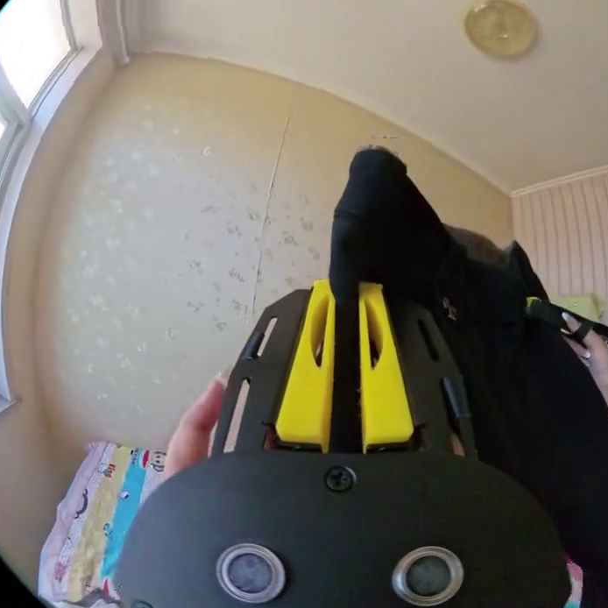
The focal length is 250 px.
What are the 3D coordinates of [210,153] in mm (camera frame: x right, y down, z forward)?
(-585, -856, 1256)

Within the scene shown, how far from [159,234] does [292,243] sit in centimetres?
77.4

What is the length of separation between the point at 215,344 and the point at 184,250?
55.6 centimetres

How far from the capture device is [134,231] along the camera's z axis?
1.178m

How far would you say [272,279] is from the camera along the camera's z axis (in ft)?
4.833

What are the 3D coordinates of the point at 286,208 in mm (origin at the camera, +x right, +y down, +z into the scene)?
(-117, -573, 1445)

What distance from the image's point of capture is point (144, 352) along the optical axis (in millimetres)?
1276

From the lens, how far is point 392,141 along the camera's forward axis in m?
1.641

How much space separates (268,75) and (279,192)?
93.6cm

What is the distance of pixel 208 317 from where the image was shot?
1379mm

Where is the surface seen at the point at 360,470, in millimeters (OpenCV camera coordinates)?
(12, 40, 50)

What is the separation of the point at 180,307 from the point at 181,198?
601 millimetres

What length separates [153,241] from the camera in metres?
1.224

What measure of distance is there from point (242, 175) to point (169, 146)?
1.605ft

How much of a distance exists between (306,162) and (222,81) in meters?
0.848

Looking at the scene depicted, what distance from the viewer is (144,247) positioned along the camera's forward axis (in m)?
1.210

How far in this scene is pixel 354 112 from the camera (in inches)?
59.51

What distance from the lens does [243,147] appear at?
1.315m
